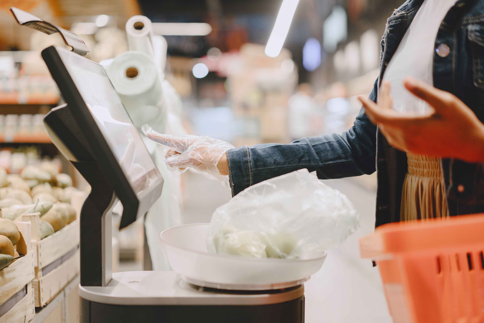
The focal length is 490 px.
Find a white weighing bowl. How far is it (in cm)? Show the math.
Location: (229, 265)
Edge pixels: (164, 249), (306, 280)
Apparent size = sqrt((306 - 164)**2 + (280 - 249)**2) = 145 px
Real size ~ 25.5 cm
Distance from the camera = focal length * real size / apparent size = 490 * 25.5 / 145 = 86.2 cm
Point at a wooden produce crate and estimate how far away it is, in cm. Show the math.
Location: (54, 259)
Edge pixels: (47, 302), (59, 230)
Apparent size = sqrt((59 - 47)**2 + (302 - 230)**2) = 73 px
Real size ~ 20.4 cm
Distance from the camera = focal length * real size / apparent size = 490 * 20.4 / 73 = 136.9 cm
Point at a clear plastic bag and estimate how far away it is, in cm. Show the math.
Location: (282, 220)
Edge pixels: (210, 230), (355, 209)
Apparent size = sqrt((355 - 210)**2 + (230 - 209)**2) = 147 px
Real size ~ 26.4 cm
Distance from the camera = focal length * real size / apparent size = 490 * 26.4 / 147 = 88.0 cm
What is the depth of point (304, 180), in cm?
91.2
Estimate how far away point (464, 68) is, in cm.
95.3
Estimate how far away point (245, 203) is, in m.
0.911
